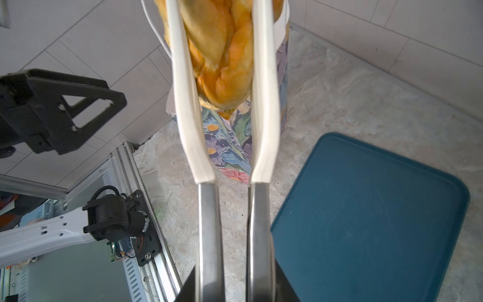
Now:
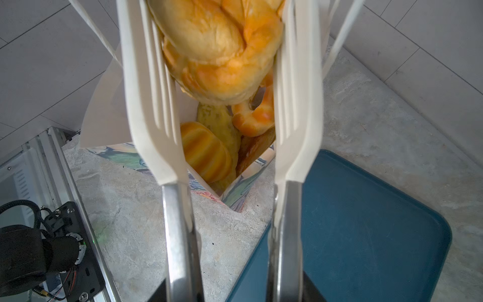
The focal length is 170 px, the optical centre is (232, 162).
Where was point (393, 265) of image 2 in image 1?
[409, 225]
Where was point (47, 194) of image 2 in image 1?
[123, 186]
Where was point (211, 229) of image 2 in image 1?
[240, 203]
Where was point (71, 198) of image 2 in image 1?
[138, 188]
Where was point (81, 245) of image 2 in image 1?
[146, 218]
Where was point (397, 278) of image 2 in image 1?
[415, 237]
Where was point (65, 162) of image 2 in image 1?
[134, 164]
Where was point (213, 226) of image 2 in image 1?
[242, 201]
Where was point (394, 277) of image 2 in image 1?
[411, 236]
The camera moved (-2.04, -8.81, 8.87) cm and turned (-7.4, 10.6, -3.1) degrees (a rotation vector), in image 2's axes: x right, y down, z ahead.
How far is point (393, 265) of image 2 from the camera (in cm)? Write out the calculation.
Same point in image 1: (409, 225)
Lens distortion: small, but non-square pixels can throw off triangulation
Depth ≈ 29.8 cm
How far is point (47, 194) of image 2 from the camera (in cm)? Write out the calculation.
Same point in image 1: (123, 186)
Lens distortion: small
With the camera's turn undone = (123, 186) rotated by (7.4, -10.6, 3.1) degrees = (72, 158)
Parallax in y = 158 - 194 = -36 px
Pixels from centre = 158 - 162 = -4 px
Depth = (focal length * move down - pixels from centre * move ahead) / parallax = (170 * (-8.81) - (-4) * 8.87) / (-36) = (-1497.7 - (-35.48)) / (-36) = -1462.22 / (-36) = 40.6 cm
